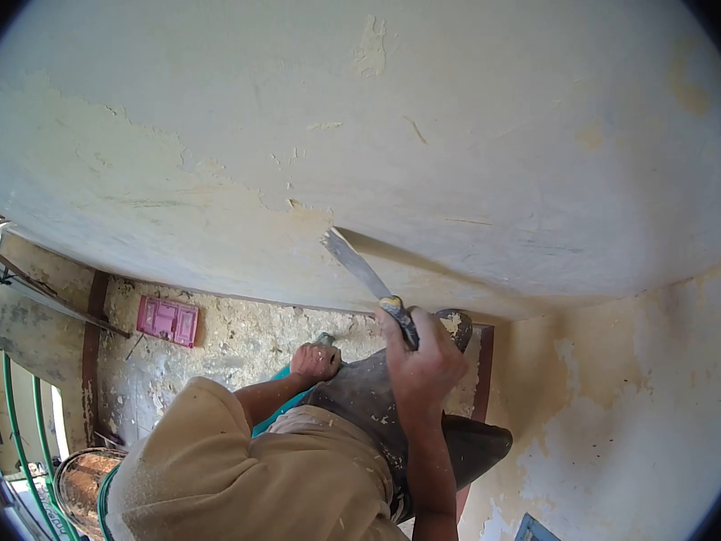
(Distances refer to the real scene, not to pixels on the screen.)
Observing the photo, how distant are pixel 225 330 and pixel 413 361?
927mm

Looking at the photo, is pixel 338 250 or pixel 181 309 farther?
pixel 181 309

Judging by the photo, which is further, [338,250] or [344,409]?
[344,409]

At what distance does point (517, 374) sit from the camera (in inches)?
26.98

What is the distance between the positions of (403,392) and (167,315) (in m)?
1.089

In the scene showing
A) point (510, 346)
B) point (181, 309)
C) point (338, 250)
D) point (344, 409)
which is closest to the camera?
point (338, 250)

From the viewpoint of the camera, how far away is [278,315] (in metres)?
0.990

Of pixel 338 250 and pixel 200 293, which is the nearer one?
pixel 338 250

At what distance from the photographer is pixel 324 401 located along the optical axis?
1.489 ft

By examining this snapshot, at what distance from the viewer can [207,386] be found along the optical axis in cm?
18.9

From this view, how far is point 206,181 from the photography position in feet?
0.599

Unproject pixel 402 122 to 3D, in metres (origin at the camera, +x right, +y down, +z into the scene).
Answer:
(0.020, -0.071, 0.118)

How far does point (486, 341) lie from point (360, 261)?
867 millimetres

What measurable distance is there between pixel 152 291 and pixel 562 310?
1.480m

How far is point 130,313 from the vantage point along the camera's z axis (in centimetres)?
95.0

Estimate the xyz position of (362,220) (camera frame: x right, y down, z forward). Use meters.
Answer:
(0.002, -0.042, 0.231)

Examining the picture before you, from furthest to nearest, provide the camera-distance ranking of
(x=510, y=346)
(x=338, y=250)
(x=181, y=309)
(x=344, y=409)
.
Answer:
(x=181, y=309), (x=510, y=346), (x=344, y=409), (x=338, y=250)

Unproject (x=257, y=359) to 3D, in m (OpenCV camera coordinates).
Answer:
(-0.383, 0.332, 0.946)

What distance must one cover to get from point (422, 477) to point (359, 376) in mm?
247

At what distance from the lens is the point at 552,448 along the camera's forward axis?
0.428 metres

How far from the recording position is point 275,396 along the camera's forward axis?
399 millimetres

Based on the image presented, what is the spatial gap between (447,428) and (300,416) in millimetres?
334

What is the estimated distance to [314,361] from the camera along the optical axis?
54.0 centimetres
